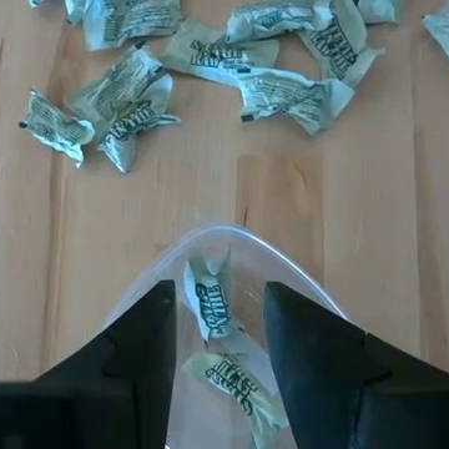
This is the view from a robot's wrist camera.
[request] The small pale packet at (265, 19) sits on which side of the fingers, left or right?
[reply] right
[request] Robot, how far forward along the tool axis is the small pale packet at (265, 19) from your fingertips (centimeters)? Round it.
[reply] 14 centimeters
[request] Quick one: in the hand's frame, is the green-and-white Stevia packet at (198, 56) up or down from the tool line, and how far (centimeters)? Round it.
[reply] up 7 centimeters
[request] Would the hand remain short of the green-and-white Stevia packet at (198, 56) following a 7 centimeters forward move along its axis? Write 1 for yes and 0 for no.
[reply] 1
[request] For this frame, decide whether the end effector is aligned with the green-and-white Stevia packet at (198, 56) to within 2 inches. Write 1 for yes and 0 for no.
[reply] 0
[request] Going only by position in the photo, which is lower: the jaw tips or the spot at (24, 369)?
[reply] the spot at (24, 369)
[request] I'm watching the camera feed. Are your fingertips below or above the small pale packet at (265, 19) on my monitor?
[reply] below
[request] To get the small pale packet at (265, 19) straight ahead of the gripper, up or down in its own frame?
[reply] up
